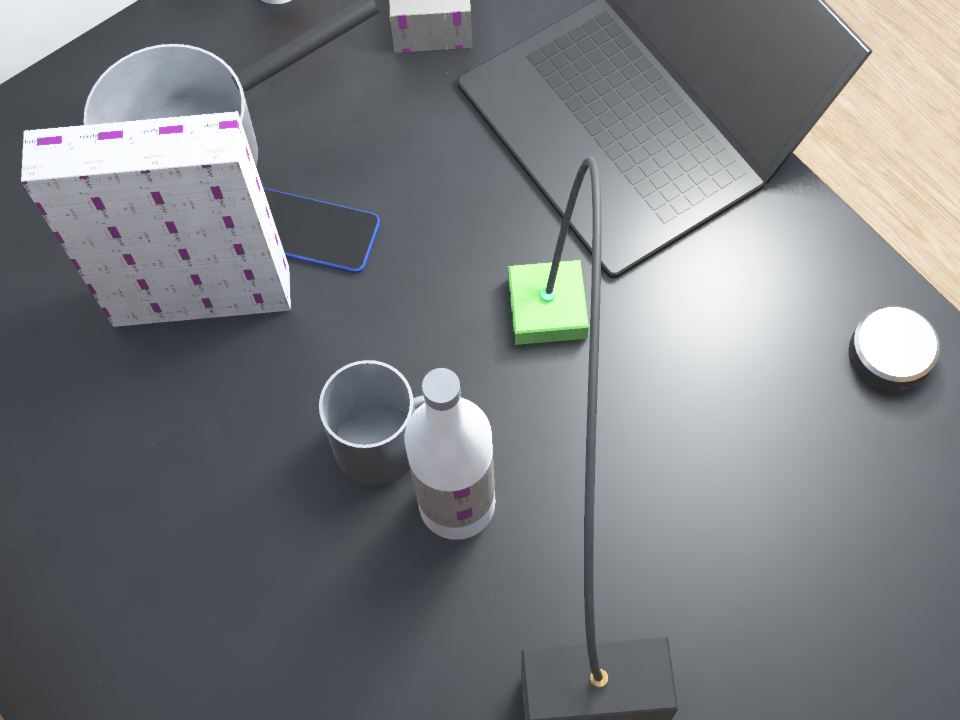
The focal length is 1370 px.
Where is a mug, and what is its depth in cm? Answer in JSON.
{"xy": [368, 418], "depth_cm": 139.8}
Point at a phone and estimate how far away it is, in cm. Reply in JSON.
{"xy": [323, 231], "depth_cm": 148.3}
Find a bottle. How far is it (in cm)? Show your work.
Pixel: (451, 459)
Edges: (408, 459), (491, 447)
Span in pixels = sqrt((491 - 408)**2 + (459 - 447)**2) = 84 px
Real span ~ 7.2 cm
Depth = focal length * real span / span in pixels = 1370 * 7.2 / 84 = 117.4 cm
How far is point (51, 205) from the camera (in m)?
1.223
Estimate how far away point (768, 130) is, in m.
1.468
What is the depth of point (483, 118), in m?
1.541
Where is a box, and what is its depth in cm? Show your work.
Pixel: (161, 216)
Edges: (52, 230), (269, 210)
Span in pixels = sqrt((269 - 52)**2 + (230 - 210)**2) = 218 px
Real span ~ 20.0 cm
Depth = focal length * real span / span in pixels = 1370 * 20.0 / 218 = 125.7 cm
